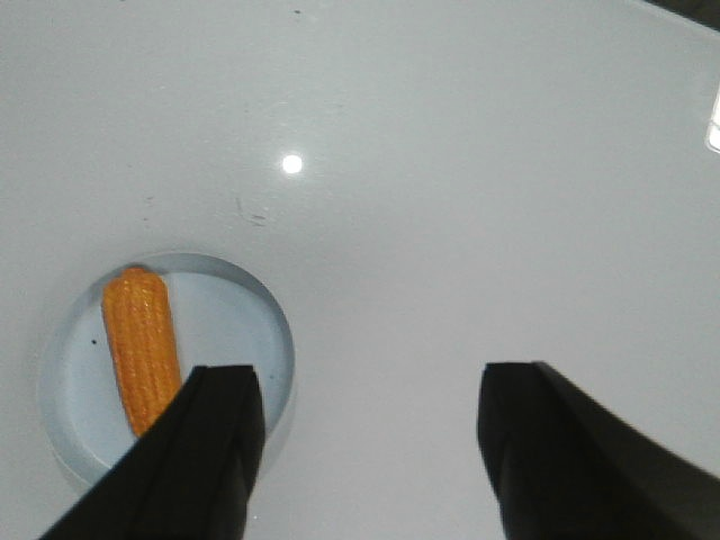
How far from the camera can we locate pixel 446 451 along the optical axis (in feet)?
1.410

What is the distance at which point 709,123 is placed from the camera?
21.73 inches

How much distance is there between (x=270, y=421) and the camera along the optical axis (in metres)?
0.421

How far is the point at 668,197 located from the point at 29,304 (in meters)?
0.558

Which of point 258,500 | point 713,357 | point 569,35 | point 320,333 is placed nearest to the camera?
point 258,500

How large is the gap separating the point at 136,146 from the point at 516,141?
1.126 feet

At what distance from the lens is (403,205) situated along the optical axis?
0.490 m

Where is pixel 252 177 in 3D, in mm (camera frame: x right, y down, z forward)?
(-91, -70, 484)

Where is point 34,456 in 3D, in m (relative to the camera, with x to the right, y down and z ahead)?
(-0.231, 0.143, 0.401)

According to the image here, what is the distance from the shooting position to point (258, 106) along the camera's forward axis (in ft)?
1.657

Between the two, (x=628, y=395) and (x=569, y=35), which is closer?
(x=628, y=395)

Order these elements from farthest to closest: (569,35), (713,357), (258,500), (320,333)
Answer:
(569,35)
(713,357)
(320,333)
(258,500)

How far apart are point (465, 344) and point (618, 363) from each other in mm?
130

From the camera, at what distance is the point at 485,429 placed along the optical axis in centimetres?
10.7

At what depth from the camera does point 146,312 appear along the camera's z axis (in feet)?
1.311

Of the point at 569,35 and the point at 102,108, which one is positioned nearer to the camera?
the point at 102,108

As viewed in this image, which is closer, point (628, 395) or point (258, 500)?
point (258, 500)

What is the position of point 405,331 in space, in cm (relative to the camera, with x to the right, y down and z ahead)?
(4.0, 6.1, 45.5)

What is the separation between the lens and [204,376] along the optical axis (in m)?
0.107

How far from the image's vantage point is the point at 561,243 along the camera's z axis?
1.623 ft

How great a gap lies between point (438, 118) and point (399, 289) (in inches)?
6.75

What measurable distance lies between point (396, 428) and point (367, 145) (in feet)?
0.808

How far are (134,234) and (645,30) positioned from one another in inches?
21.29
